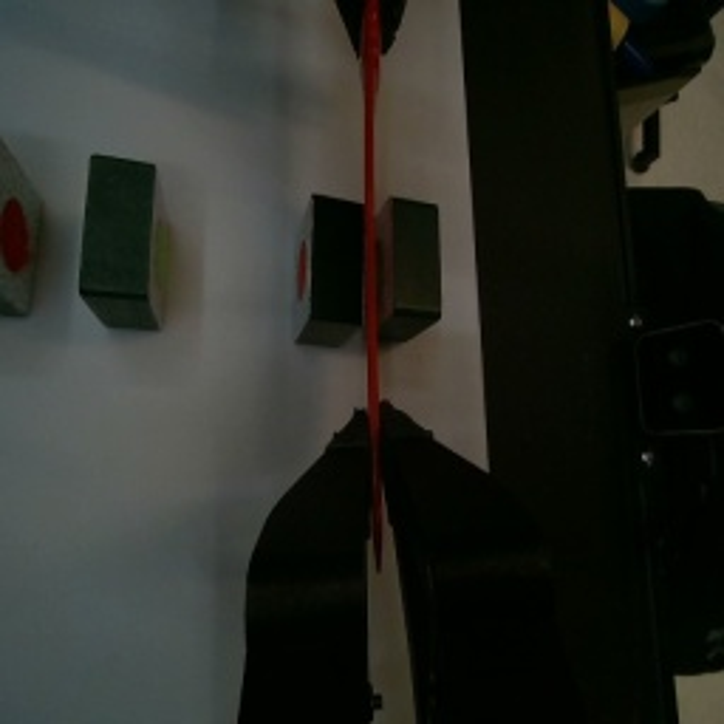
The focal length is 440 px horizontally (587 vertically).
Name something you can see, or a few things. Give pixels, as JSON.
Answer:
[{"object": "knife", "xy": [369, 202]}]

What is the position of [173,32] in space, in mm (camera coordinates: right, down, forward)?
(-86, -113, 196)

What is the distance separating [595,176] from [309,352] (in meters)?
0.180

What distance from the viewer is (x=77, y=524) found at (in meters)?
0.159

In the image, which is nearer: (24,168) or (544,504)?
(24,168)

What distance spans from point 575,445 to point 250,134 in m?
0.192

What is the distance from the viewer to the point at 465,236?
21.7 centimetres

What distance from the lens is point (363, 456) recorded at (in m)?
0.108

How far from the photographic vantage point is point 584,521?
0.694 ft

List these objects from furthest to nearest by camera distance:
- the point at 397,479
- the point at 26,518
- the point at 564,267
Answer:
1. the point at 564,267
2. the point at 26,518
3. the point at 397,479

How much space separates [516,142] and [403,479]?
18.8cm

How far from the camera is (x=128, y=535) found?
0.534 feet

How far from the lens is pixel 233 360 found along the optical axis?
181 millimetres

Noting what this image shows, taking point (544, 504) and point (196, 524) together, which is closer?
point (196, 524)

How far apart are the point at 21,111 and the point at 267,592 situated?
193 mm

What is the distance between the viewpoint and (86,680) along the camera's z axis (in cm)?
15.3

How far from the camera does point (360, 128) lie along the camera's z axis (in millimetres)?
212

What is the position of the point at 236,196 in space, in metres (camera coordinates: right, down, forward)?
(-0.057, -0.055, 0.192)
